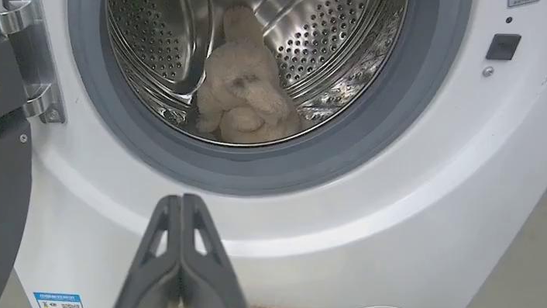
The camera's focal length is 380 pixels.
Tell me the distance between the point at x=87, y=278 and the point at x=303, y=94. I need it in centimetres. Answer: Straight line: 51.3 cm.
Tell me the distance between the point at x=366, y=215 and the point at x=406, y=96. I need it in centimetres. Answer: Straight line: 14.2 cm.
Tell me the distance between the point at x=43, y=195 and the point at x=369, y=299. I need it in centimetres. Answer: Straight line: 43.0 cm.
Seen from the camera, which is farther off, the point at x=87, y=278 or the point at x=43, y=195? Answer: The point at x=87, y=278 is farther.
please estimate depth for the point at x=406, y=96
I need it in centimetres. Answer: Close to 39.1 cm.
